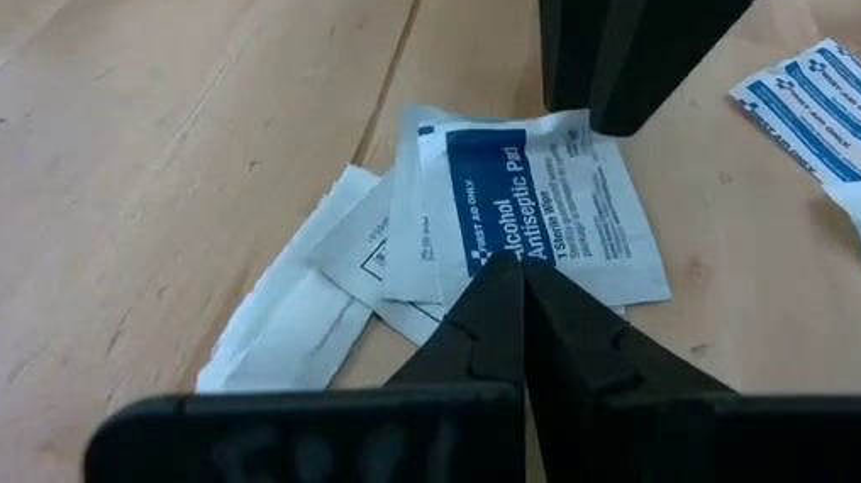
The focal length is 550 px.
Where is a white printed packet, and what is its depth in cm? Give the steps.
Location: (529, 194)
Opposite edges: (429, 221), (640, 204)
Size in the image = √((640 - 429)² + (221 - 204)²) = 212 px
Physical size ≈ 5.0 cm
Depth = focal length × physical size / size in the image = 550 × 5.0 / 212 = 13.0 cm
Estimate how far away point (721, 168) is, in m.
0.141
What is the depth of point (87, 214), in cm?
10.9
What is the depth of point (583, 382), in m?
0.064
